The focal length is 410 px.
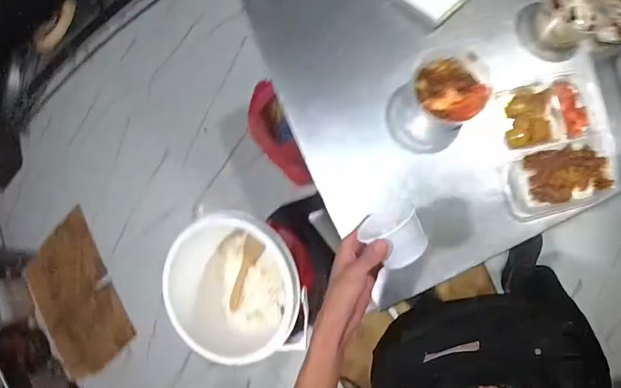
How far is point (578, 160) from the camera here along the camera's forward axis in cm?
52.3

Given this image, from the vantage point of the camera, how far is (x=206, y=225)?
2.537 feet

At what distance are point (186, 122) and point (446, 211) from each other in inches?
45.34

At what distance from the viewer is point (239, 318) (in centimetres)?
84.4

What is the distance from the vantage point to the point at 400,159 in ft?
2.062

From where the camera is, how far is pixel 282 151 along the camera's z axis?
1.257 meters

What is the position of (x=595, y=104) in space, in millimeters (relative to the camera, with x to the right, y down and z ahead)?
(456, -171, 556)

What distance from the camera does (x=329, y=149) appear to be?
2.149 ft

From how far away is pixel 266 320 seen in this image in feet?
2.835

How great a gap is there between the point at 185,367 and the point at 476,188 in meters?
1.350

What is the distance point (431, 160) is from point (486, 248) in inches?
6.42

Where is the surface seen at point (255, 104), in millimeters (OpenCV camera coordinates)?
(-174, -264, 1207)

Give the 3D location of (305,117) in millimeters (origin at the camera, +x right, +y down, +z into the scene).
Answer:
(-13, -123, 666)

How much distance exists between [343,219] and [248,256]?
336 mm

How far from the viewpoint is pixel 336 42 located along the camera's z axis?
0.665m

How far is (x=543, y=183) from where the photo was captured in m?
0.541

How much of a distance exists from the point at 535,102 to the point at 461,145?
142mm
